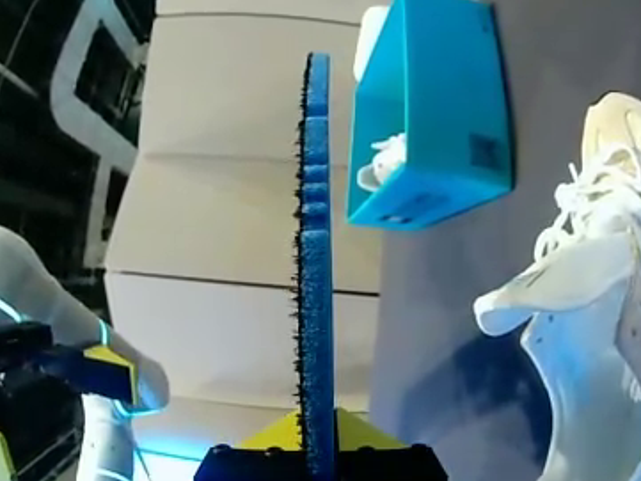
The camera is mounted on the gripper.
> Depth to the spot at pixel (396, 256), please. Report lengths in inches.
roughly 33.2 inches
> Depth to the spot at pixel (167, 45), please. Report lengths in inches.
roughly 67.9 inches
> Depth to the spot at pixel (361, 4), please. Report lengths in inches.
roughly 68.0 inches
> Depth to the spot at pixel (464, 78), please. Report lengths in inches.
roughly 16.2 inches
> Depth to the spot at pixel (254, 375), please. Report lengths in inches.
roughly 73.3 inches
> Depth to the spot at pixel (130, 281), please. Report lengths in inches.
roughly 63.6 inches
